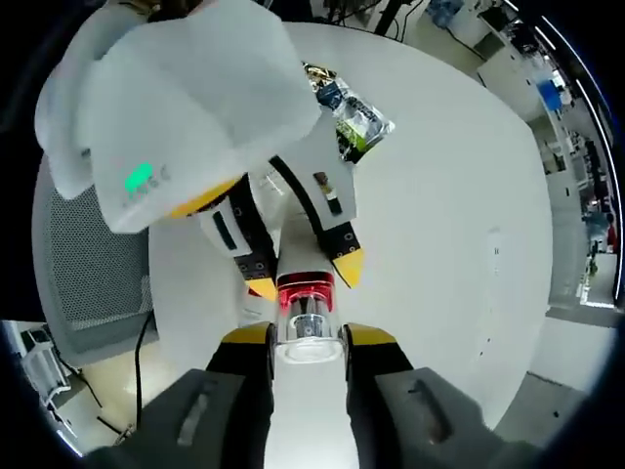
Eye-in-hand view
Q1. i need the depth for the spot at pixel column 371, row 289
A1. It's roughly 246 mm from the lens.

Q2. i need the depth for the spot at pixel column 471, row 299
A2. It's roughly 268 mm from the lens.

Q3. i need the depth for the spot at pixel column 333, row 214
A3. It's roughly 107 mm from the lens.

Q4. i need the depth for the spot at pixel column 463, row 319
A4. It's roughly 265 mm from the lens.

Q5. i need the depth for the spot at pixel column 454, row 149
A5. It's roughly 278 mm from the lens.

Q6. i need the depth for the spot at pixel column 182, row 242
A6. It's roughly 220 mm from the lens.

